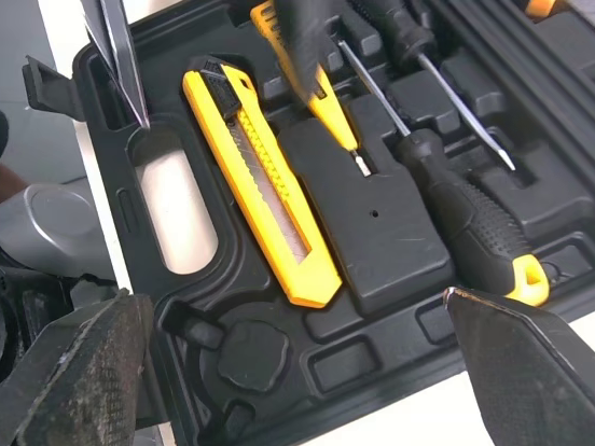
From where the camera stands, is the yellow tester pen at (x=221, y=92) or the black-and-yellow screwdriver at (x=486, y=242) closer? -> the black-and-yellow screwdriver
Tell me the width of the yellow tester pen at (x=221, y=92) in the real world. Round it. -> 1 in
